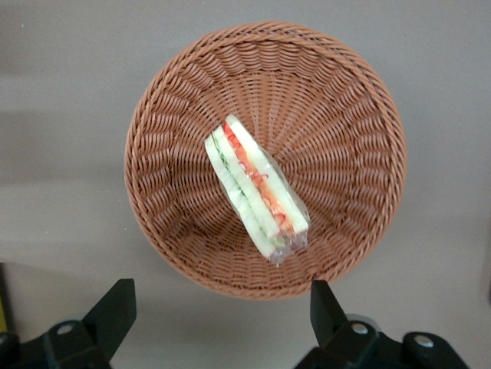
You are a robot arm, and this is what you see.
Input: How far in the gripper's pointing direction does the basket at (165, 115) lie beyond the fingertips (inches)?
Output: 6.9
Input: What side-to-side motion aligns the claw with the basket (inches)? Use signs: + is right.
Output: -2.9
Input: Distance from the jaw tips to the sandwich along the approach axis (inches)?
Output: 4.5
